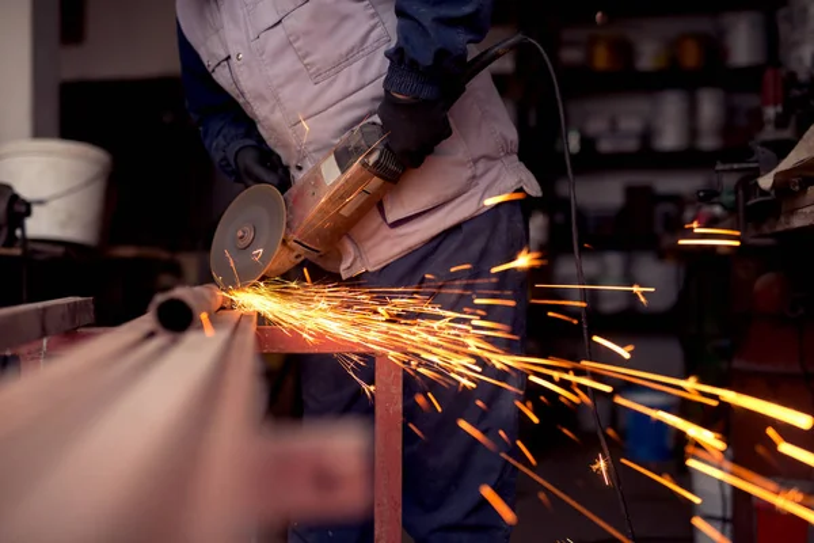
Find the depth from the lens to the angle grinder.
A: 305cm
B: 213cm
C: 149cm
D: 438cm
B
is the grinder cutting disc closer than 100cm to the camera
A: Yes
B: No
B
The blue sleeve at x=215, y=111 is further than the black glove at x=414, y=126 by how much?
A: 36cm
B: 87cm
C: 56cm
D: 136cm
C
